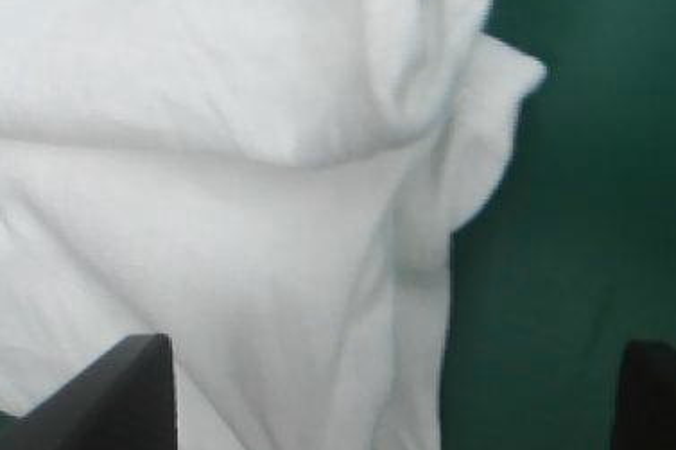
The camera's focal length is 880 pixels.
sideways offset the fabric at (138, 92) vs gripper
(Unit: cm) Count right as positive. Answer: -4.3
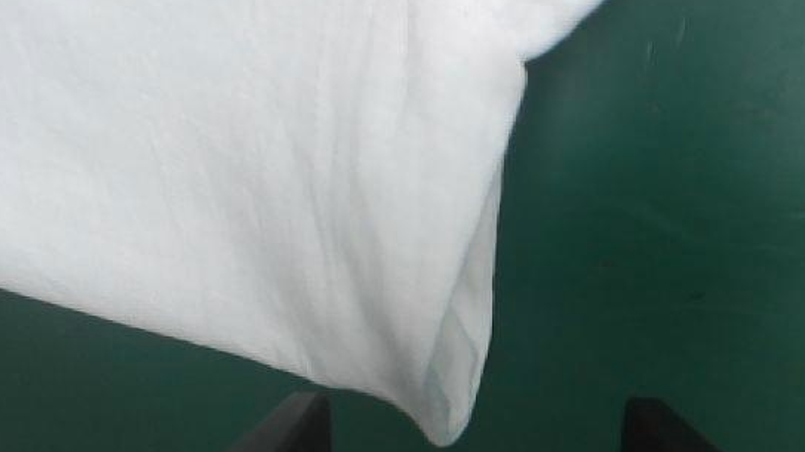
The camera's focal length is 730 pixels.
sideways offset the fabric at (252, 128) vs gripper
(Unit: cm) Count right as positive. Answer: -4.9
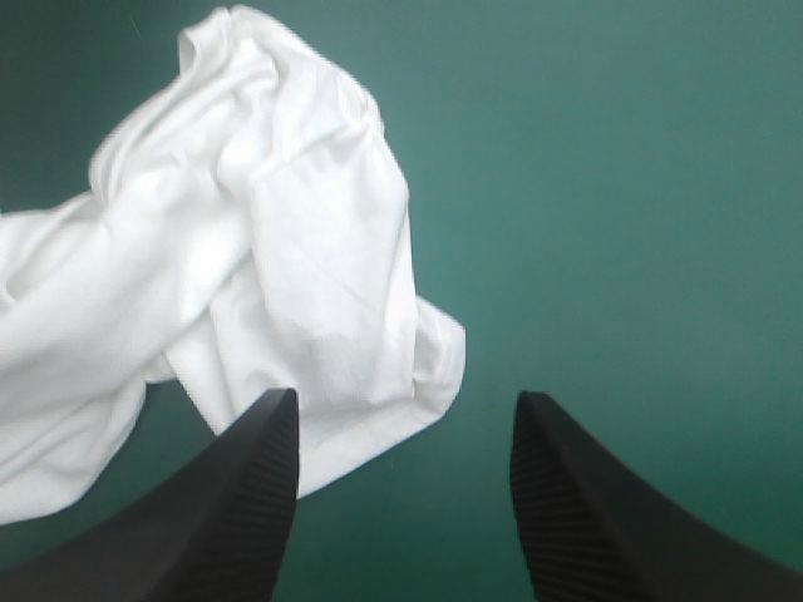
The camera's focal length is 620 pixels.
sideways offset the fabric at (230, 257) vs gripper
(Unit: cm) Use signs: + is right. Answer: -8.5
